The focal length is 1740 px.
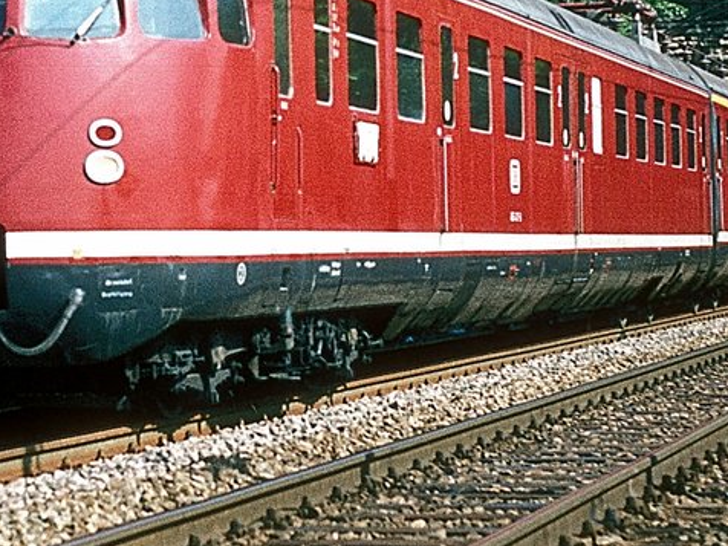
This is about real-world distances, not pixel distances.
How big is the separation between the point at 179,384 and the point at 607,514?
3156 millimetres

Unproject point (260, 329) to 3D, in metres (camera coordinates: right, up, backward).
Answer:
(-0.66, -0.36, -11.13)

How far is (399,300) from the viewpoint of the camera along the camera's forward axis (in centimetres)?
1289

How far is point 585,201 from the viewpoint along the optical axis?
57.6 ft

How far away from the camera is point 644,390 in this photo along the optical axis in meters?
14.3

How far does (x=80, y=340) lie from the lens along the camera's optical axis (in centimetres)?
941

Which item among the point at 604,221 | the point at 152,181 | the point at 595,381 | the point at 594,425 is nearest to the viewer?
the point at 152,181

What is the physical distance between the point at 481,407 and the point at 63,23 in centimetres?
488

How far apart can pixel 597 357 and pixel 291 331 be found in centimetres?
690

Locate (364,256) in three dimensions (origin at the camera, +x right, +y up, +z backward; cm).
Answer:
(0, 12, -1197)

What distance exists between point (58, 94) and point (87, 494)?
7.37 ft

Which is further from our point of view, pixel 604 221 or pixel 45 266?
pixel 604 221

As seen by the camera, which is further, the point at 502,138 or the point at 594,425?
the point at 502,138

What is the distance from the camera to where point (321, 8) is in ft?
37.2

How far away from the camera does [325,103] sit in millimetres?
11300

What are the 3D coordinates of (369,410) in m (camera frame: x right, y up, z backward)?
(0.03, -0.95, -12.17)

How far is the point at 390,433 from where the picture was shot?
1140 centimetres

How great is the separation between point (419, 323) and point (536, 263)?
2.35 metres

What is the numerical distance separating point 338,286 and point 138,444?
1.89 metres

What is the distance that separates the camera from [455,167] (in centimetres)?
1373

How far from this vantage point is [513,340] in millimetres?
19465

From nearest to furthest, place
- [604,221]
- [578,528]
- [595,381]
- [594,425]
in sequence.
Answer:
[578,528] → [594,425] → [595,381] → [604,221]

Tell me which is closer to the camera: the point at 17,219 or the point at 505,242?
the point at 17,219
